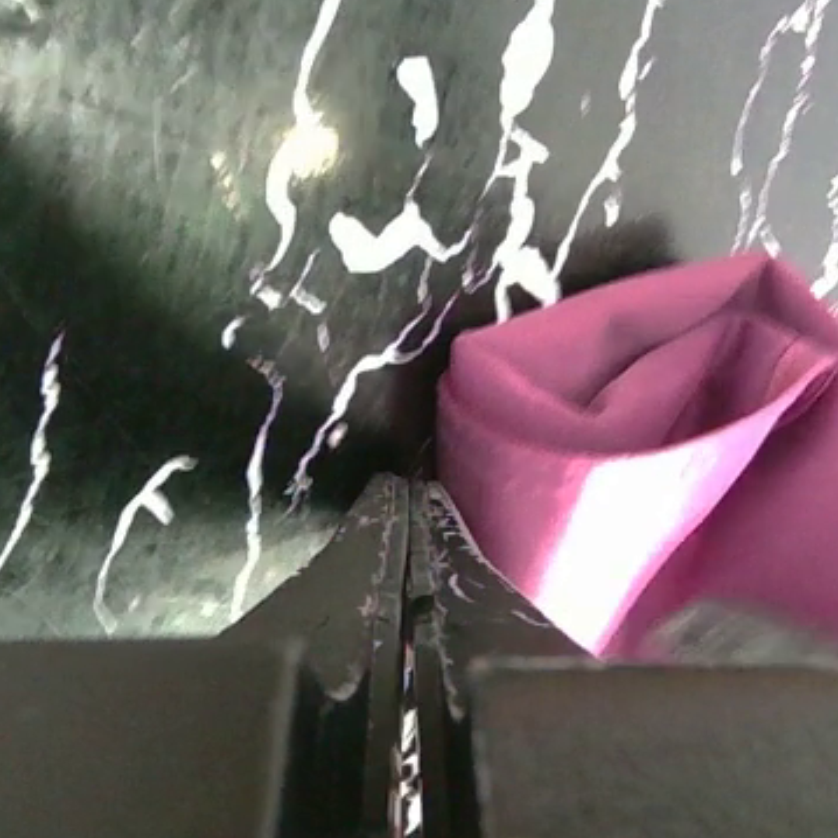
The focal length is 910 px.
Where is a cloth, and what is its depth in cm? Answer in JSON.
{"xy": [680, 395], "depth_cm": 15.7}
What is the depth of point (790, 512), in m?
0.163
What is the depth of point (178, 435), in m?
0.124
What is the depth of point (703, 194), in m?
0.172
